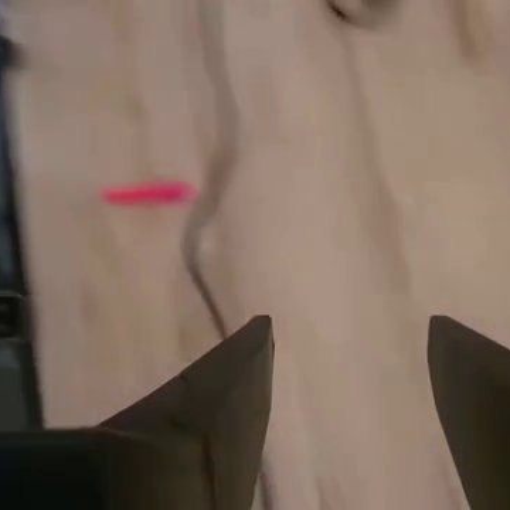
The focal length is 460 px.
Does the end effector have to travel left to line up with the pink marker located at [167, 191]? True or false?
True
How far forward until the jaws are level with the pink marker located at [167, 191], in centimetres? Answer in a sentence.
To be level with the pink marker located at [167, 191], the gripper must still advance 27.7 cm.
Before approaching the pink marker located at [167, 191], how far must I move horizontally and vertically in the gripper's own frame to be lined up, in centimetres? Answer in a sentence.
To center the pink marker located at [167, 191] on the tool axis, the gripper moves 12.8 cm to the left and 2.6 cm down.
